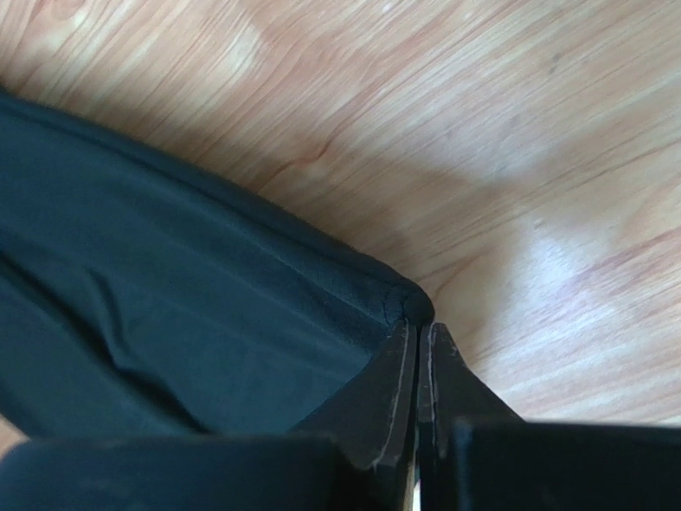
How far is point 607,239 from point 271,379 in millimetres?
165

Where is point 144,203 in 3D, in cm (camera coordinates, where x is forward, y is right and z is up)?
(24.6, -8.0, 2.2)

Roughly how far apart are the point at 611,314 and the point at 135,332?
9.20 inches

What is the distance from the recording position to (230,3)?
20.5 centimetres

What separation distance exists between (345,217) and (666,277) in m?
0.114

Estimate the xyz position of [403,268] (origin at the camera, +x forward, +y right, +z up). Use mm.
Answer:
(210, 24, -5)

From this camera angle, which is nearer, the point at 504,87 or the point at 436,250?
the point at 504,87

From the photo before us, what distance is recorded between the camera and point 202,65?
0.223 meters

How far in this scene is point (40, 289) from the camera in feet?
1.100

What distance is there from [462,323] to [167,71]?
0.152 m

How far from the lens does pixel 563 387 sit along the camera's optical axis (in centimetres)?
19.4

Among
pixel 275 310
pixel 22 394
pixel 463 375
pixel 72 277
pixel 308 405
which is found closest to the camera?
pixel 463 375

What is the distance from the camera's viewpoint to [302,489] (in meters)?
0.034

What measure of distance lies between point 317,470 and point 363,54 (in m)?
0.170

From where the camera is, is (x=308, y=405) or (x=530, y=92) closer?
(x=530, y=92)

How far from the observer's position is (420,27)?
0.173 m

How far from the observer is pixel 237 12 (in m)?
0.206

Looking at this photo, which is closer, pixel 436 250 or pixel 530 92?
pixel 530 92

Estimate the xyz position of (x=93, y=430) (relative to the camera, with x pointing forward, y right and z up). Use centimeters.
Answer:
(36.3, -15.0, -10.8)

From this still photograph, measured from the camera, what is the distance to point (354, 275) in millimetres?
202

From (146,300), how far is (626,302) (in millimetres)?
218

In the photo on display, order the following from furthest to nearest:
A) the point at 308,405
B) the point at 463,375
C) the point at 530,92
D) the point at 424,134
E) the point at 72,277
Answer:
the point at 72,277 > the point at 308,405 > the point at 424,134 > the point at 530,92 > the point at 463,375

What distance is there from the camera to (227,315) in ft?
0.840
